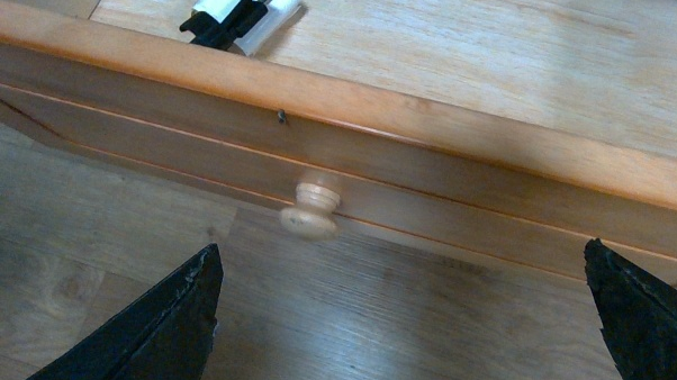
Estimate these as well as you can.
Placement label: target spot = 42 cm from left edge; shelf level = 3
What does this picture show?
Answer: Two dark gripper fingers are on either side of a round wooden knob on the front of a wooden piece of furniture, with a few small black, white and clear items on top.
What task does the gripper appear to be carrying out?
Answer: It seems to be reaching for the knob, perhaps to open or close a drawer.
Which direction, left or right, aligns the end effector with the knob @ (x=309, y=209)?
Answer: left
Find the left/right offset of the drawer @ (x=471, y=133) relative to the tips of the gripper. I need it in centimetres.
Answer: right by 2.0 cm
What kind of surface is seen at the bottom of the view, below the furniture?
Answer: It is a brownish-grey floor with a wood-grain look.
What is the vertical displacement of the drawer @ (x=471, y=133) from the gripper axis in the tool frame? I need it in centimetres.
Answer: up by 1.7 cm
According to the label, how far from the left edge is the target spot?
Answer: 42 cm
